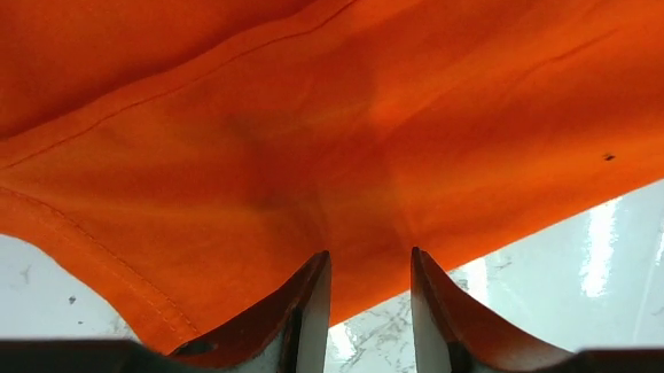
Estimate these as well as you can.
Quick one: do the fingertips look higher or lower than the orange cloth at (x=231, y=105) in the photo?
Lower.
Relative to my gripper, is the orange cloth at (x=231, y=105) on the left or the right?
Left.
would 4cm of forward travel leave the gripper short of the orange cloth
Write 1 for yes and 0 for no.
0
